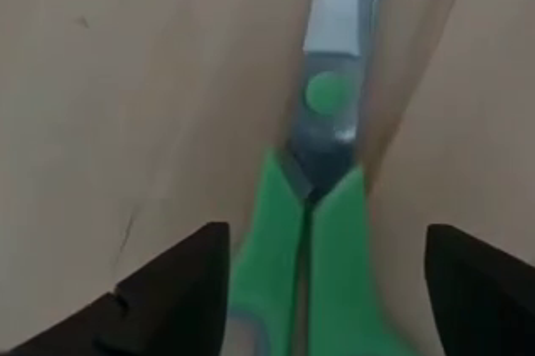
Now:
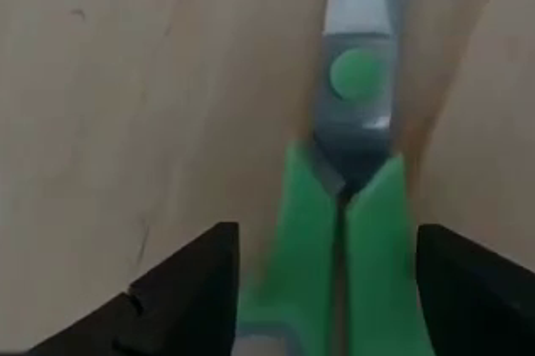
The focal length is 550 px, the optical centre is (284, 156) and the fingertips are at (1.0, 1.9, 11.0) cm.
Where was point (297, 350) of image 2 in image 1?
[263, 335]
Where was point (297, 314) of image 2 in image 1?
[265, 304]
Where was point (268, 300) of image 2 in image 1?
[240, 291]
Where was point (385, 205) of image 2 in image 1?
[346, 209]
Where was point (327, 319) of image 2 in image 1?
[291, 309]
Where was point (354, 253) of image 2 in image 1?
[316, 251]
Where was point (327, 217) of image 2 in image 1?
[296, 218]
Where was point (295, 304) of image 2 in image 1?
[263, 295]
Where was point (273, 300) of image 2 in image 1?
[244, 291]
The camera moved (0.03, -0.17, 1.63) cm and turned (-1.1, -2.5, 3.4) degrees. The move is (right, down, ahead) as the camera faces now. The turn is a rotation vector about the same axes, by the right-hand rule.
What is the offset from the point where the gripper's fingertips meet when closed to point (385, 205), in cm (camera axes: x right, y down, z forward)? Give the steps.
Match in image 1: (346, 209)
Lens distortion: small
Without the rotation = (346, 209) rotated by (1.1, 2.5, -3.4) degrees = (373, 194)
Shift in x = 373 - 385 = -12 px
Pixels from centre = 373 - 284 = 89 px
Depth = (focal length * move right - pixels from centre * move ahead) / shift = (550 * 0.03 - 89 * 1.63) / (-12) = (16.5 - 145.07) / (-12) = -128.57 / (-12) = 10.7 cm
Right of the camera = (x - centre x) * depth / focal length = (385 - 284) * 10.7 / 550 = 2.0 cm
Down from the camera = (y - centre y) * depth / focal length = (205 - 156) * 10.7 / 550 = 1.0 cm
From the fingertips = (right, down, depth) - fingertips = (2.0, 1.0, 10.7) - (1.0, 1.9, 11.0) = (1.0, -0.9, -0.3) cm
Would closing now pinch that exact spot? yes
